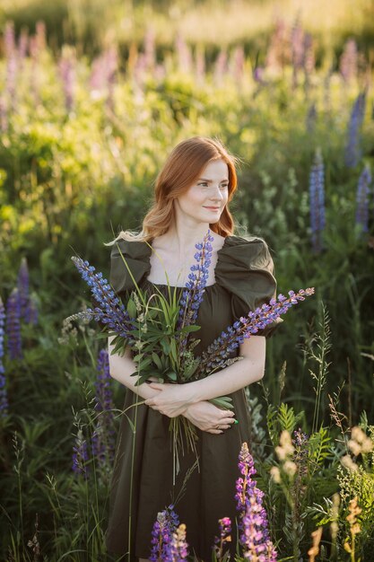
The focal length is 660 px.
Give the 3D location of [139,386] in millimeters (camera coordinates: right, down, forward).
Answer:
(-176, 390, 2428)

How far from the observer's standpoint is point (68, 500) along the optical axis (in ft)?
10.6

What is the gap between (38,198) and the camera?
18.2 ft

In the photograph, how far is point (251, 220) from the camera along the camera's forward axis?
4.98 m

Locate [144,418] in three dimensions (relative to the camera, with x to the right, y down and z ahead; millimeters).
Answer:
(-165, 538, 2561)

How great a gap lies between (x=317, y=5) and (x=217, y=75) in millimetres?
7175

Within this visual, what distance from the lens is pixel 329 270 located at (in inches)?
169

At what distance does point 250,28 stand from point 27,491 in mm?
10649

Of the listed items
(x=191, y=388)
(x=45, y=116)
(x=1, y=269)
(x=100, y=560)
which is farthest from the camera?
(x=45, y=116)

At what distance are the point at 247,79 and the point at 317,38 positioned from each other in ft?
12.9

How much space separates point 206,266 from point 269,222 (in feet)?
8.93

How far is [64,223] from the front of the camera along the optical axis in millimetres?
5305

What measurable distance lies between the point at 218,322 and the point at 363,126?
3.95 meters

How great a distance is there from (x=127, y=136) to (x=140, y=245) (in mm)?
3707

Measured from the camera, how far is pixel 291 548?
7.98 feet

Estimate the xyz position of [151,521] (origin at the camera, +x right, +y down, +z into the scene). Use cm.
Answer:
(-14, 93, 254)

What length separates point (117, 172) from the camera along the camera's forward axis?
561 centimetres

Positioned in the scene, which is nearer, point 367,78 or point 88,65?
point 367,78

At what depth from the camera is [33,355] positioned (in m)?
3.99

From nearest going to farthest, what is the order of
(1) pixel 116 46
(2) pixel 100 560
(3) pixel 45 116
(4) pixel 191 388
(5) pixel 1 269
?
(4) pixel 191 388 → (2) pixel 100 560 → (5) pixel 1 269 → (3) pixel 45 116 → (1) pixel 116 46

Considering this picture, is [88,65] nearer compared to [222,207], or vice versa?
[222,207]

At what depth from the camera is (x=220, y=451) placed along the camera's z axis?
2.53 meters

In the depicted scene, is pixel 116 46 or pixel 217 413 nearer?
pixel 217 413
